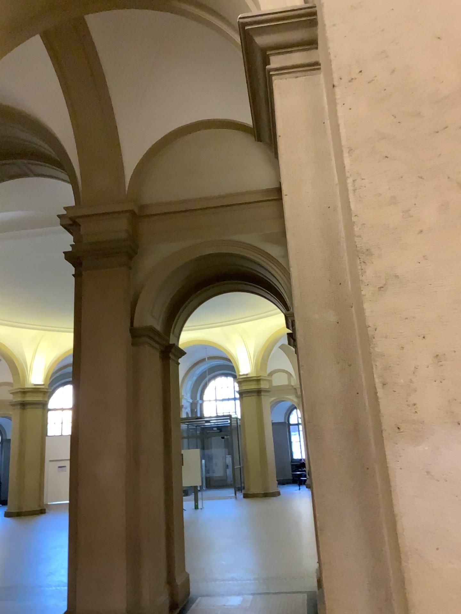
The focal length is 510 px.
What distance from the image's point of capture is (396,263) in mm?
1396

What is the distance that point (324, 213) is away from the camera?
5.45 ft

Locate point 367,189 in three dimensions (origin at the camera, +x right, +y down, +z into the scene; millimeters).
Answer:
(397, -320, 1472)

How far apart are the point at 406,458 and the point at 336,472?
9.9 inches

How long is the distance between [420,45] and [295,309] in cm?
90

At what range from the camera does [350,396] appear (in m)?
1.50

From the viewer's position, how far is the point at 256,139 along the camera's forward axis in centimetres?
212

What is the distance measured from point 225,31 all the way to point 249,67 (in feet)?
0.56

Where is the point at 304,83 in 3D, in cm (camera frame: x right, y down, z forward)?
(27, -76, 180)

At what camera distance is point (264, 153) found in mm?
2127

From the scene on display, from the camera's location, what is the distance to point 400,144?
1.49m

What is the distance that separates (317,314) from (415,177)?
0.49 meters

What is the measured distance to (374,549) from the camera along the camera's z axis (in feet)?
4.35

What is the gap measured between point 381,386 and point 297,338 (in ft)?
1.07

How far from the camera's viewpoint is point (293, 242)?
5.48 feet

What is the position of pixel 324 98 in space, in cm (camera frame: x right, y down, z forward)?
(32, -69, 173)

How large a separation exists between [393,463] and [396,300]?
1.38 ft

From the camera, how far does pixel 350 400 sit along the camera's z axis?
4.90ft
